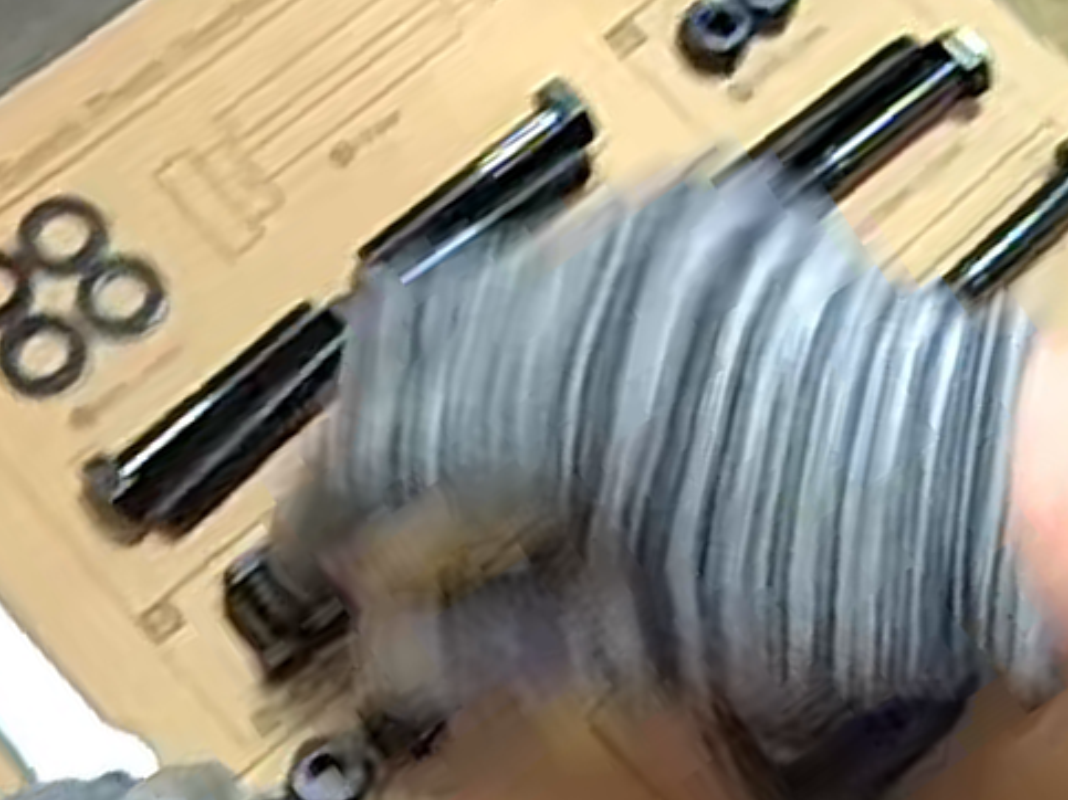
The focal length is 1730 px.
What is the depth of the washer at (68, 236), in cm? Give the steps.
Opposite edges: (16, 236), (110, 236)
Actual size ~ 2.1 cm
Size in the image = 110 - 16 = 94 px
Distance = focal length * actual size / size in the image = 1730 * 2.1 / 94 = 38.6 cm
